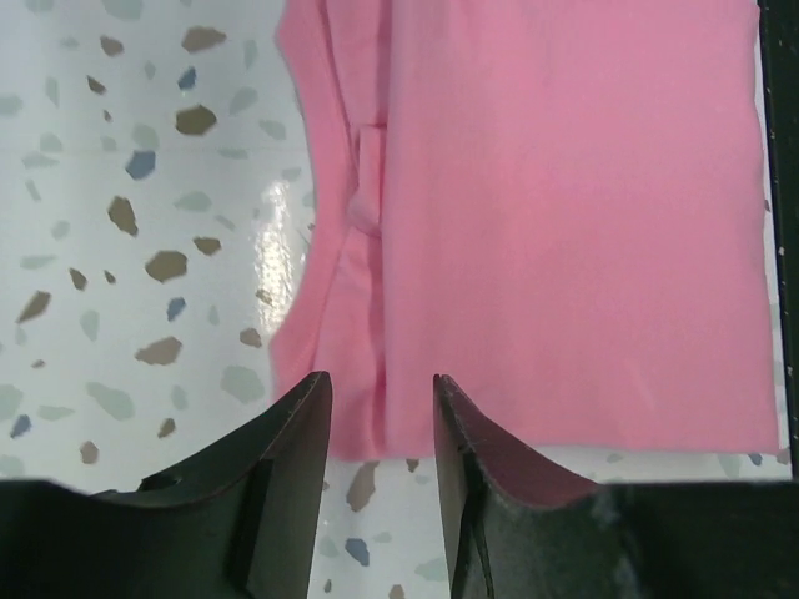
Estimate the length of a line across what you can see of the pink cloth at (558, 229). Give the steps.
Physical size ≈ 21.1 cm
Edges: (315, 229), (762, 229)
Size in the image = 762 - 315 = 447 px
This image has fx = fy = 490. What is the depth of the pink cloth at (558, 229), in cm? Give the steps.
Distance = focal length × physical size / size in the image = 490 × 21.1 / 447 = 23.1 cm
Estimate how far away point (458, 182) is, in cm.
21.7
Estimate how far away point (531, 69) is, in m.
0.228
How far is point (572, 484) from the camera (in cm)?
7.0
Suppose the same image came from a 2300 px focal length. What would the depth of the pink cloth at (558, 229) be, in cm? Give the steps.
Distance = focal length × physical size / size in the image = 2300 × 21.1 / 447 = 108.6 cm
